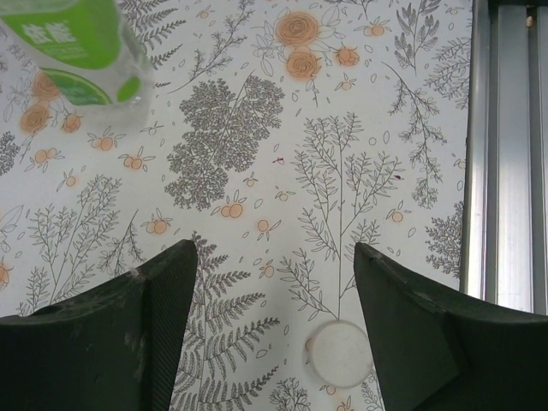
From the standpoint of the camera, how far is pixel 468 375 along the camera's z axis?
5.9 centimetres

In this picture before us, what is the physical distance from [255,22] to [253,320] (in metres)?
0.263

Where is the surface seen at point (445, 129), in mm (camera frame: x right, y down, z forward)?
(134, -59, 256)

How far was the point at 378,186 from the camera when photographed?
0.248m

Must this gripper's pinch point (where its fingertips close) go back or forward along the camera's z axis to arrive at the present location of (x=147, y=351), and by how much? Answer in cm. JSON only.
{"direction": "back", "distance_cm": 5.3}

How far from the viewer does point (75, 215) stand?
0.270 m

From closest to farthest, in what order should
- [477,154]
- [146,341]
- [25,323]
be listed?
[25,323] → [146,341] → [477,154]

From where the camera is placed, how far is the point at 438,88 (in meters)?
0.268

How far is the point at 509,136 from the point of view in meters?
0.249

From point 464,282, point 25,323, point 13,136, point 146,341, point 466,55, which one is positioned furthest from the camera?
point 13,136

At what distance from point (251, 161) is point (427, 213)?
0.136 m

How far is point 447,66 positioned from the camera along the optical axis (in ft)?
0.896

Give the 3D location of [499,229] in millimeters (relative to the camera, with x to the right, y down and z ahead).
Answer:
(158, 16, 229)

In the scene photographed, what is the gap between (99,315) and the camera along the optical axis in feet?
0.237

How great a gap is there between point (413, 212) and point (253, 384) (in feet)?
0.523

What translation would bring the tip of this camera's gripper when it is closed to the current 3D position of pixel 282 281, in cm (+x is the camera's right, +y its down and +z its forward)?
(0.7, 3.4, 8.5)

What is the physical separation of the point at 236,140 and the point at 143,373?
20.7 cm

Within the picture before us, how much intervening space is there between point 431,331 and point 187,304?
3.76 inches

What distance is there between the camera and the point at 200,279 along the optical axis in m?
0.241

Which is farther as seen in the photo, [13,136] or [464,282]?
[13,136]

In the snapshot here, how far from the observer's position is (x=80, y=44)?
0.651 ft

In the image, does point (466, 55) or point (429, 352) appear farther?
point (466, 55)

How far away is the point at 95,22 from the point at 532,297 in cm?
31.6

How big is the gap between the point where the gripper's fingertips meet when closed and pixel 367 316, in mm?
48

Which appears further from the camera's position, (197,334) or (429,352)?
(197,334)

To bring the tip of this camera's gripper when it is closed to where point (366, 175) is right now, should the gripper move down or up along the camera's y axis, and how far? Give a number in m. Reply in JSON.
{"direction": "up", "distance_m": 0.042}

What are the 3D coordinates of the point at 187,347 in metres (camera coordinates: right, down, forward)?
(-0.057, 0.096, 0.228)
